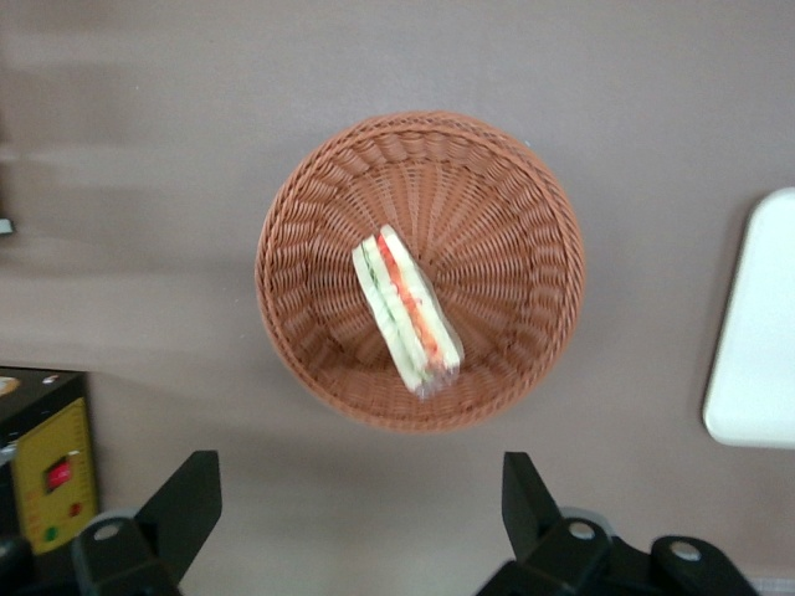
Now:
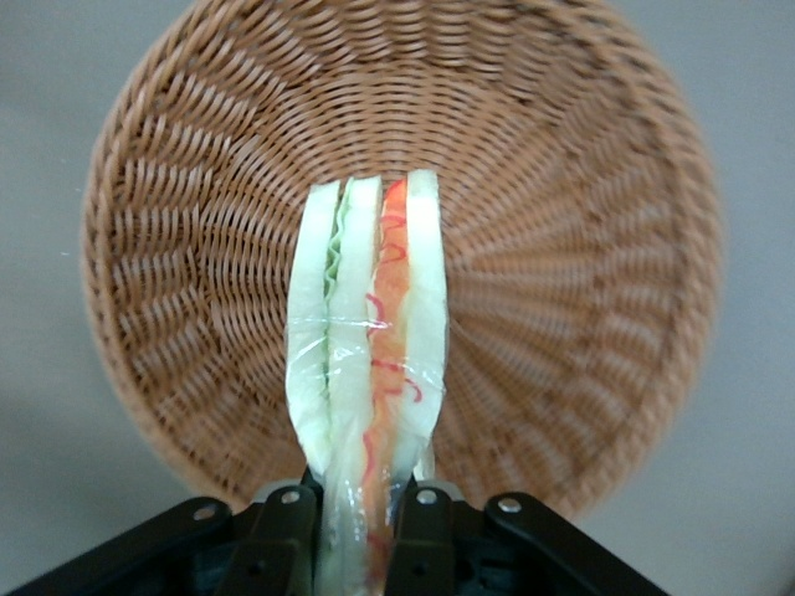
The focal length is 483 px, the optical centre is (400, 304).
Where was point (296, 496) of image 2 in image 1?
on the gripper
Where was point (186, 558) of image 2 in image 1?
on the gripper
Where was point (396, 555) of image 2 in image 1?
on the gripper
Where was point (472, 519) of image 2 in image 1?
on the gripper
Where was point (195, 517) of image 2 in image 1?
on the gripper
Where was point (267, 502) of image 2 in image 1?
on the gripper
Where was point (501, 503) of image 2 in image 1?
on the gripper
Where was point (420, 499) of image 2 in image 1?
on the gripper
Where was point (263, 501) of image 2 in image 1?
on the gripper
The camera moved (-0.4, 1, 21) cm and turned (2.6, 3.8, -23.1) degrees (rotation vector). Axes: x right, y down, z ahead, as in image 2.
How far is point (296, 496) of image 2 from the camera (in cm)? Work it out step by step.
In image 1: it moves with the camera, so can't triangulate
Estimated depth ~ 11.8 cm
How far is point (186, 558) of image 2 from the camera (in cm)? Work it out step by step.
In image 1: it moves with the camera, so can't triangulate
Estimated depth ~ 10.3 cm
